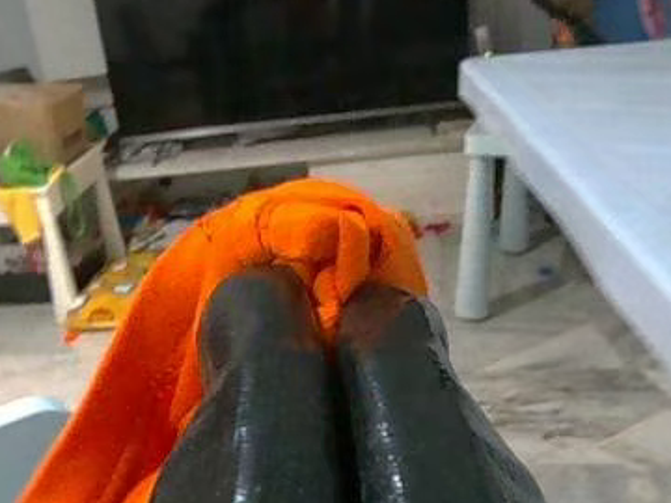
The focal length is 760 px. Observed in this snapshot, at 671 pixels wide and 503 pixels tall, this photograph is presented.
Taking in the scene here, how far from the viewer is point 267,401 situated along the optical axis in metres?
0.066

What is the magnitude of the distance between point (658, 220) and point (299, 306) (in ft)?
1.276

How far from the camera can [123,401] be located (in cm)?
11.1

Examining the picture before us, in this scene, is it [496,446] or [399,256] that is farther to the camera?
[399,256]

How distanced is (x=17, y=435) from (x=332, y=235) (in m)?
0.434

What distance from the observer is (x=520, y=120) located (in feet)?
2.230

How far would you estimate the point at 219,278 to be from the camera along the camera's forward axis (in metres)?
0.096

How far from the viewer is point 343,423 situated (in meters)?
0.072

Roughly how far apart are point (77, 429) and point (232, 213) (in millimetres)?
45

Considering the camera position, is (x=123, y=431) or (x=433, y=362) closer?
(x=433, y=362)

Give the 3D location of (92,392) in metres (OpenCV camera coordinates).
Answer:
(-0.039, 0.023, 0.117)

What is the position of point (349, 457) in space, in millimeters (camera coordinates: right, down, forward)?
(1, 19, 68)

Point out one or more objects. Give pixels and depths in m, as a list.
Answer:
- orange garment (129, 440): 0.110 m

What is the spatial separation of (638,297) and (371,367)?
0.365 m

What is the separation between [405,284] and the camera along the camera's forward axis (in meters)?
0.100

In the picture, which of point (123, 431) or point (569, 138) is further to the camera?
point (569, 138)

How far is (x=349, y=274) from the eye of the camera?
93 millimetres

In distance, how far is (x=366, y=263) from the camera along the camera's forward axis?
0.095 m
